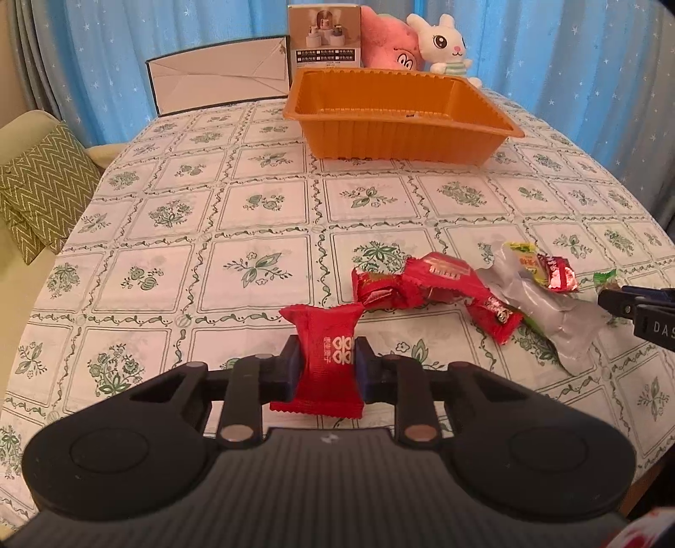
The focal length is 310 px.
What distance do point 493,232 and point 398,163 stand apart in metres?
0.141

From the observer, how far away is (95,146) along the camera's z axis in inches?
35.72

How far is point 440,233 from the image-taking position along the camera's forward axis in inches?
10.40

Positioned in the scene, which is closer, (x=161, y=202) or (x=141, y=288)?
(x=141, y=288)

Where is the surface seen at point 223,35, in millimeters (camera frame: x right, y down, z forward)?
(-310, -678, 700)

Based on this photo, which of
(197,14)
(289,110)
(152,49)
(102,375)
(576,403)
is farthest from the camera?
(152,49)

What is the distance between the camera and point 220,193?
313mm

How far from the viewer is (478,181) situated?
324mm

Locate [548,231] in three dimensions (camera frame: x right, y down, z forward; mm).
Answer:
(224, -36, 264)

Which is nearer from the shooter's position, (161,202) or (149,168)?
(161,202)

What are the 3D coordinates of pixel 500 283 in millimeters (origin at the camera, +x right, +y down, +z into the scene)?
(120, 12, 199)

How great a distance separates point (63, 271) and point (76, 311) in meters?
0.069

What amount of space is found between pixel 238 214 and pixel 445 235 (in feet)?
0.624

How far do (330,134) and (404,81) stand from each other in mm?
217

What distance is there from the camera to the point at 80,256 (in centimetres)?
24.9

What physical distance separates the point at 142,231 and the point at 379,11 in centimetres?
74.0

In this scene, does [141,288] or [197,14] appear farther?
[197,14]

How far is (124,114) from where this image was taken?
0.922 m

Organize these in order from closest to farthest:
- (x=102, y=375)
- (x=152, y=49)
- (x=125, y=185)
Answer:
(x=102, y=375) → (x=125, y=185) → (x=152, y=49)

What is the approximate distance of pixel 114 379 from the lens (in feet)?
0.555

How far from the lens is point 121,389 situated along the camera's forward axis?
0.542ft

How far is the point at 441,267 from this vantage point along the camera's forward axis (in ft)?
0.593

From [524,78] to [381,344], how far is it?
0.956 metres
